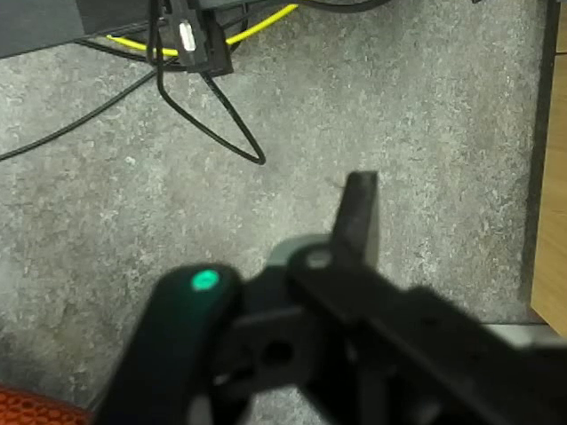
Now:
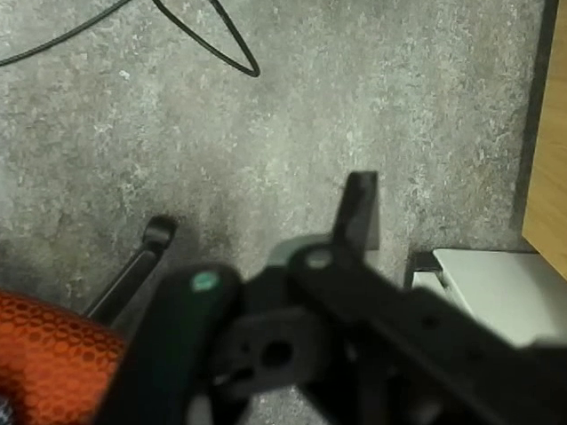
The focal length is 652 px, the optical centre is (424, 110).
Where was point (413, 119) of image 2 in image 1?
[416, 192]
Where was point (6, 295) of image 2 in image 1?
[12, 393]
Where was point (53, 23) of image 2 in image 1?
[61, 113]
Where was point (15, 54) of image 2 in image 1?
[23, 145]
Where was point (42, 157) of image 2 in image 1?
[47, 247]
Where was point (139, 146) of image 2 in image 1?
[144, 232]
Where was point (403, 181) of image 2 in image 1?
[408, 255]
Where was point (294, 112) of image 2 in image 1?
[298, 190]
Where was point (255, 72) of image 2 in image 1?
[259, 152]
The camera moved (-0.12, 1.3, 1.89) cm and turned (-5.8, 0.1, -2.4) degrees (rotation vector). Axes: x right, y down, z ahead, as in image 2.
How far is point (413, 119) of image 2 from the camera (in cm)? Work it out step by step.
Match in image 1: (416, 192)
Lens distortion: small
With the camera's turn undone = (416, 192) rotated by (5.8, -0.1, 2.4) degrees = (413, 125)
Parallax in y = 125 - 119 = 6 px, too small to triangulate
Depth by eye ≈ 118.8 cm
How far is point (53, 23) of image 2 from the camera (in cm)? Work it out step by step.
Match in image 1: (61, 113)
Lens distortion: small
With the camera's turn undone = (61, 113) rotated by (5.8, -0.1, 2.4) degrees = (59, 31)
Parallax in y = 31 - 23 = 8 px, too small to triangulate
Depth by eye ≈ 109.2 cm
